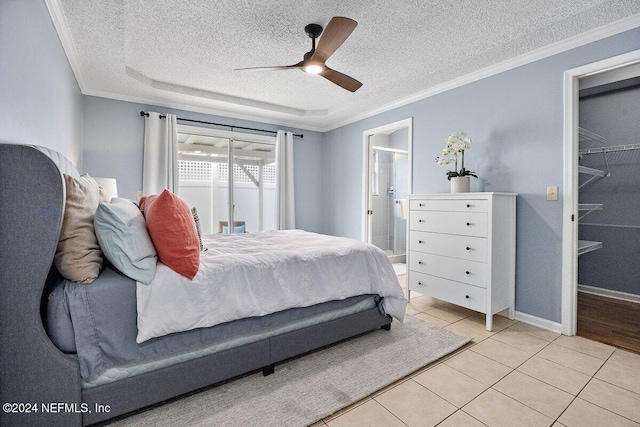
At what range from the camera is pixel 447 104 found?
341 cm

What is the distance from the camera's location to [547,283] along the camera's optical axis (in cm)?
259

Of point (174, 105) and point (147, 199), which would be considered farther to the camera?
point (174, 105)

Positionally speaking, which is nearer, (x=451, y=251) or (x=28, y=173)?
(x=28, y=173)

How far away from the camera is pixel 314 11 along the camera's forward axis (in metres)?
2.17

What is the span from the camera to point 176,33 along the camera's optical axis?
246 centimetres

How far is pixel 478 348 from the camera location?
7.32 feet

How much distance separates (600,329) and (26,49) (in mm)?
4620

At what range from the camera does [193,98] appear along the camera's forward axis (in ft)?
12.6

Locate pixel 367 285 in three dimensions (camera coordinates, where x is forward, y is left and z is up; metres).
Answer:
(2.24, -0.36, -0.55)

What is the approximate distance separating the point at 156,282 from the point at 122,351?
333mm

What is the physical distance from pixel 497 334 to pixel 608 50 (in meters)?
2.40

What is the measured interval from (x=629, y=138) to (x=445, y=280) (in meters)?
2.69

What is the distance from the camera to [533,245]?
268 centimetres

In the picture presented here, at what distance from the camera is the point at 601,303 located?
3215mm

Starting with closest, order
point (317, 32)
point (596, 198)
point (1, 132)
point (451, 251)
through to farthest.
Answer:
point (1, 132) → point (317, 32) → point (451, 251) → point (596, 198)

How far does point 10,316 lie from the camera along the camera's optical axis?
1137mm

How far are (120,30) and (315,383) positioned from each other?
2963mm

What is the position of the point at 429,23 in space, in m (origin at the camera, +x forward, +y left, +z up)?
(2.30, -0.85, 1.48)

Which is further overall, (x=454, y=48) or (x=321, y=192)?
(x=321, y=192)

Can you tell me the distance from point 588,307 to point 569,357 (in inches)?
56.8

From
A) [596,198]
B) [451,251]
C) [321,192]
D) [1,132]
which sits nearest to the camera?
[1,132]

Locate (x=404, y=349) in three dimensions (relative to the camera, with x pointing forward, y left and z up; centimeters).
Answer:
(217, -62, -100)
